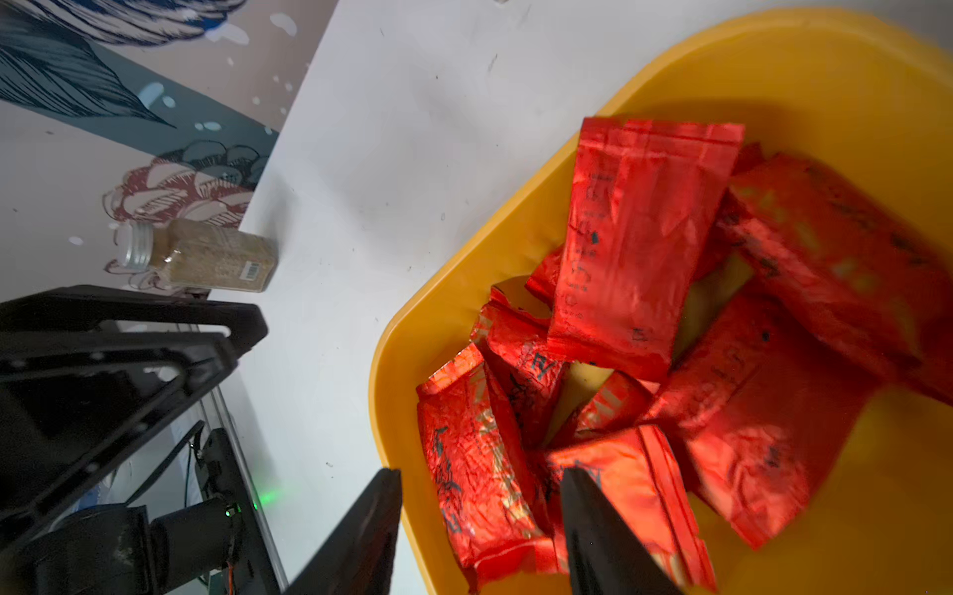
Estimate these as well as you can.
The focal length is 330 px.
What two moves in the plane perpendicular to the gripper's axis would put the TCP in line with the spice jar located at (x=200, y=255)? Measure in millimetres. 268 to the left / 23 down
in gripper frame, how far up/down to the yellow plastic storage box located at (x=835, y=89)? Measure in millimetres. 95 up
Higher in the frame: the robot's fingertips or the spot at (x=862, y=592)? the robot's fingertips
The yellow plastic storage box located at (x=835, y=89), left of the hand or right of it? right
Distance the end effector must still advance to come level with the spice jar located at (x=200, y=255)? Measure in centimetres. 23.6
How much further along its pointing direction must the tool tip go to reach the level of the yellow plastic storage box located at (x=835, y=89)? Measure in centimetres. 6.5
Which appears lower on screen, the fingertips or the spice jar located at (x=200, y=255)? the fingertips
